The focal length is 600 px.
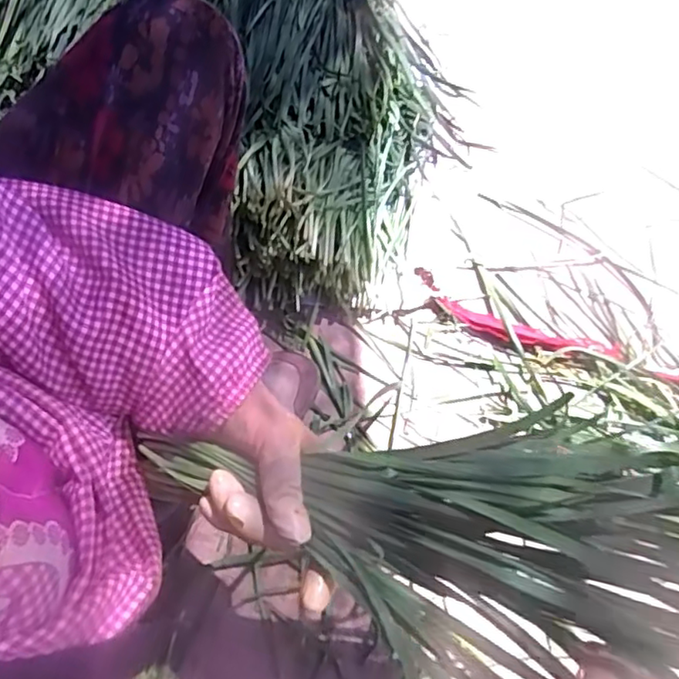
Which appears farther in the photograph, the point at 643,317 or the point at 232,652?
the point at 643,317

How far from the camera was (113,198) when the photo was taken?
36.9cm

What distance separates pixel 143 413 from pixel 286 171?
1.108 feet

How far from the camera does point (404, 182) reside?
820 mm

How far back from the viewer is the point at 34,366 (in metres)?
0.34

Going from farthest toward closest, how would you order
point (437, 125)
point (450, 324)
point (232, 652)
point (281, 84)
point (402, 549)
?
point (437, 125), point (450, 324), point (281, 84), point (232, 652), point (402, 549)

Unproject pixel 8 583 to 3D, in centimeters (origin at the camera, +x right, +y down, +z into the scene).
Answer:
(-14.4, 10.2, 26.0)

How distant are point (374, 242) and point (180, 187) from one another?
39.7 cm

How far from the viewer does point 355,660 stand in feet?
1.95

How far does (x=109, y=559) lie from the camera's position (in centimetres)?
32.3

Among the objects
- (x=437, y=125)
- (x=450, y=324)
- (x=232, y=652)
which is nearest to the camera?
(x=232, y=652)

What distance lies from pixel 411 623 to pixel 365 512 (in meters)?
0.06

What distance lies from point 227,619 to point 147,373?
324 mm

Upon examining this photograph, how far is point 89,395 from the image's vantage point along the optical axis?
0.37 meters

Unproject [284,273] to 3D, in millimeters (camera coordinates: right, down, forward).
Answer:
(-68, -81, 683)

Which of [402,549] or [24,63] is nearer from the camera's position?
[402,549]

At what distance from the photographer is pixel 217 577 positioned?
606 millimetres

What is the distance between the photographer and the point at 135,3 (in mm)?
370

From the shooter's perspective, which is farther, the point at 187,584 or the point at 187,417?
the point at 187,584

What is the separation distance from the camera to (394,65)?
2.626 ft

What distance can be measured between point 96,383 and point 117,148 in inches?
6.01

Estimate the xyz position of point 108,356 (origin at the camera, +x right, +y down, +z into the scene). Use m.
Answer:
(-0.142, 0.008, 0.356)

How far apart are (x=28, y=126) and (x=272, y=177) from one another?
0.28m
